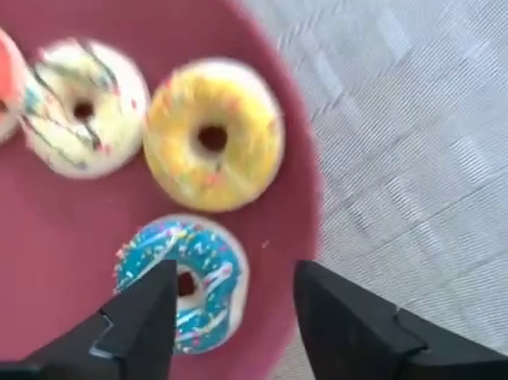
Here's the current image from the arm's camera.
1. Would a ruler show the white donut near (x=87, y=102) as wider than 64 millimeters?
No.
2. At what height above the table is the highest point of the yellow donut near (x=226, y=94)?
It reaches 29 millimeters.
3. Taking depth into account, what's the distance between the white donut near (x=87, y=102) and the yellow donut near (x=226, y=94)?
Around 52 millimeters, point to point.
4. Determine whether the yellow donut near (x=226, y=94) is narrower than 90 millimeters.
Yes.
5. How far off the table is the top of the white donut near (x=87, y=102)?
Its top is 23 millimeters up.
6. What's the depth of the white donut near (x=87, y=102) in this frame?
Estimated at 140 millimeters.
